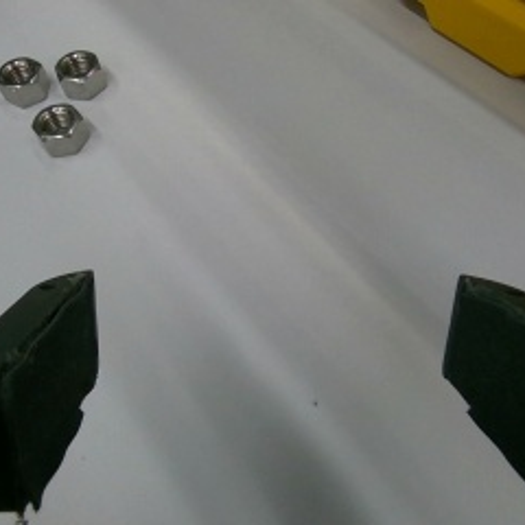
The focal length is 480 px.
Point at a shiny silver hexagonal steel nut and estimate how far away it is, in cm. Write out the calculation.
Location: (22, 82)
Endpoints: (3, 92), (44, 71)
Span in the image = √((44 - 3)² + (92 - 71)²) = 46 px
Real span ≈ 2.2 cm
Distance = focal length × real span / span in the image = 480 × 2.2 / 46 = 23.0 cm
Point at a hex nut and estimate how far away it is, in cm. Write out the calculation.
Location: (60, 125)
Endpoints: (44, 147), (78, 113)
Span in the image = √((78 - 44)² + (147 - 113)²) = 48 px
Real span ≈ 2.2 cm
Distance = focal length × real span / span in the image = 480 × 2.2 / 48 = 22.0 cm
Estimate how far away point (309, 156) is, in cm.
20.7
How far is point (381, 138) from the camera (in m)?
0.21
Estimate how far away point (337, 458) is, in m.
0.15
